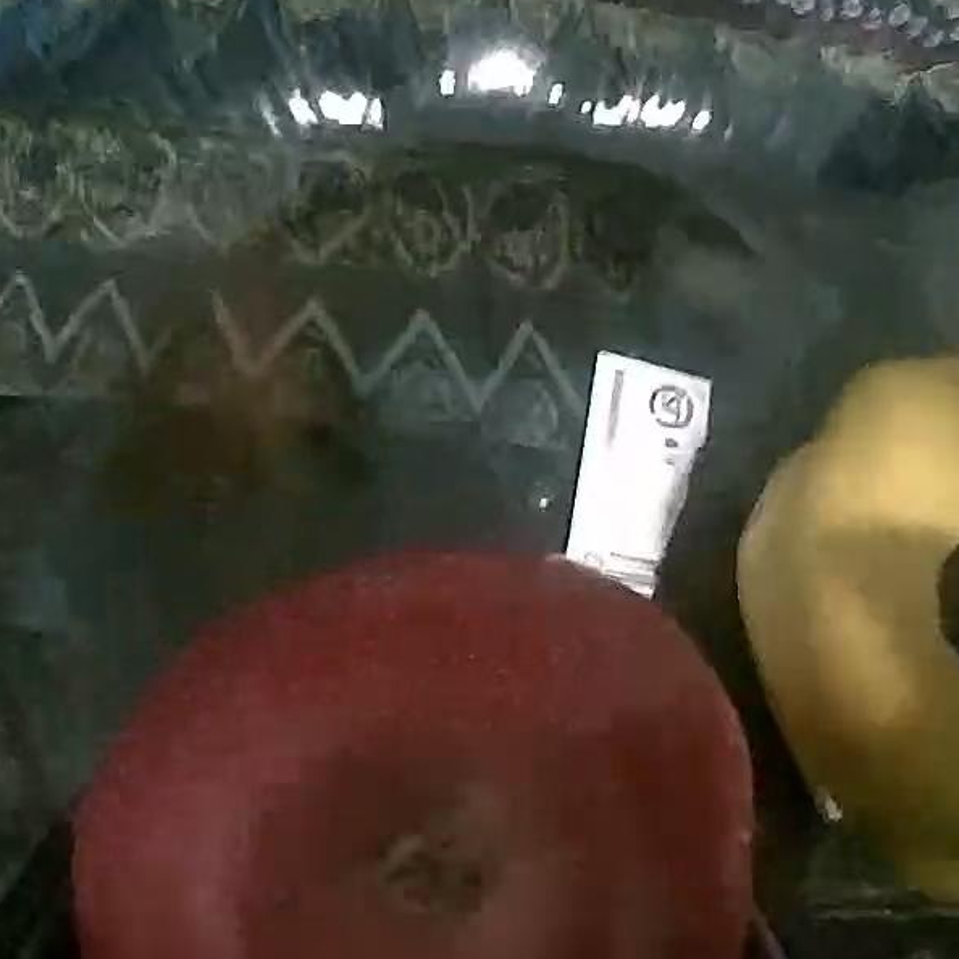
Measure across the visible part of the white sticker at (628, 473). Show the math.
True size: about 1.8 cm
Edges: (580, 461), (686, 488)
Apparent size = sqrt((686 - 580)^2 + (488 - 461)^2) = 109 px
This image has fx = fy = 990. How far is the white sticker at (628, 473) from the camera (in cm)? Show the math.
Distance from the camera = focal length * true size / apparent size = 990 * 1.8 / 109 = 16.3 cm
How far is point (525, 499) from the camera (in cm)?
15.3
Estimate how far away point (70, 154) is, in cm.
16.3
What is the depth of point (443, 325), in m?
0.160
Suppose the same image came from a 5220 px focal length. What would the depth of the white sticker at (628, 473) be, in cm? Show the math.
Distance from the camera = focal length * true size / apparent size = 5220 * 1.8 / 109 = 86.2 cm
